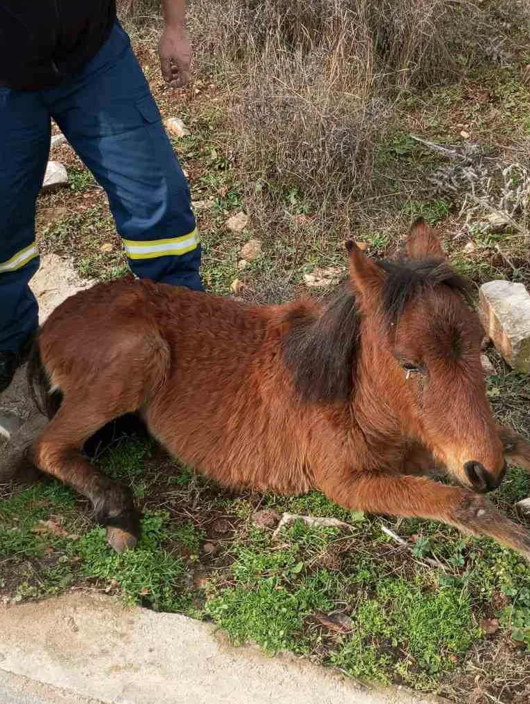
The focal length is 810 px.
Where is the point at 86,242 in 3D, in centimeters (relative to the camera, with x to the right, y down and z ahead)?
(-115, -71, 531)

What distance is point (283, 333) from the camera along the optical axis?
3581mm

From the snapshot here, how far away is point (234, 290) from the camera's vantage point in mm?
4793

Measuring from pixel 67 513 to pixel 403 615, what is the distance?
4.90ft

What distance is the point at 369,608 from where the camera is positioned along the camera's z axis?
9.71ft

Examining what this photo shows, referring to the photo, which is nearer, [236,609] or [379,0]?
[236,609]

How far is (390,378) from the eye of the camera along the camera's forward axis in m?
2.97

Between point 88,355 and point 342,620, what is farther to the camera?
point 88,355

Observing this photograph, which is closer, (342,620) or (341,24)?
(342,620)

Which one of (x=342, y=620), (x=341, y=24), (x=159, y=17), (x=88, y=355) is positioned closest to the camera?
(x=342, y=620)

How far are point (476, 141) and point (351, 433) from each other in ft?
10.7

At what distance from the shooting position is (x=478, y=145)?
5.60 m

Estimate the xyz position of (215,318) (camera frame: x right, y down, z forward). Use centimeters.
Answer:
(-22, -15, 366)

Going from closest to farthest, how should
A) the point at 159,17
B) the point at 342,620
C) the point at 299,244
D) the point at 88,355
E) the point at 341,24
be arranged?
the point at 342,620, the point at 88,355, the point at 299,244, the point at 341,24, the point at 159,17

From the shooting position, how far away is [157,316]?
3639 mm

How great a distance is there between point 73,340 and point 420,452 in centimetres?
160

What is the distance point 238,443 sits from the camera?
3.54m

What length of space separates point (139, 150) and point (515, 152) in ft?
9.84

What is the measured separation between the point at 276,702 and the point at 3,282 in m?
2.37

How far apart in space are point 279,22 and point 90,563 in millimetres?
4557

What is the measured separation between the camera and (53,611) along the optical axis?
3.03m

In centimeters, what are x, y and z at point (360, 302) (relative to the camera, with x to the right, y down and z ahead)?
(36, -19, 307)

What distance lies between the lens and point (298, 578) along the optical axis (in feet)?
10.3
